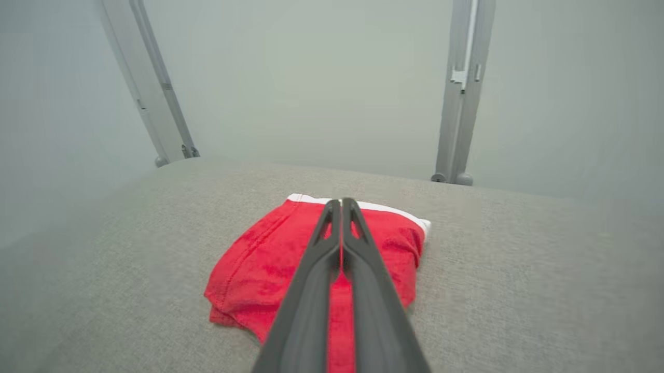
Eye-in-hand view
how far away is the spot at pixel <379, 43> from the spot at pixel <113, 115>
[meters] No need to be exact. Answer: 0.87m
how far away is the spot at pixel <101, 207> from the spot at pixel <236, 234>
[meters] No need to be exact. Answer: 0.31m
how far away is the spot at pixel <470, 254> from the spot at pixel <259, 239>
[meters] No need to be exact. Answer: 0.21m
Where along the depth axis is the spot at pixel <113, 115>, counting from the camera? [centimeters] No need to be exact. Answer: 82cm
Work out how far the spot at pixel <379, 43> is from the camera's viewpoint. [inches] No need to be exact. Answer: 23in
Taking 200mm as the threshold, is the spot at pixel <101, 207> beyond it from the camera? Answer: yes
